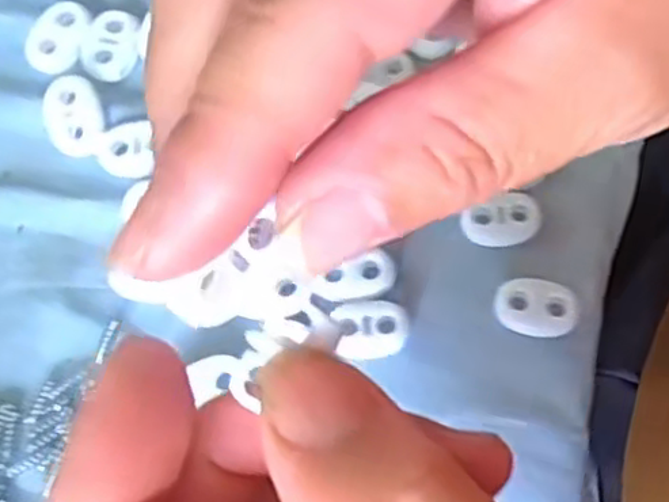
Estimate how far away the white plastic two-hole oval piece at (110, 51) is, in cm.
24.3
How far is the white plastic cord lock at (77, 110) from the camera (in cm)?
23.4
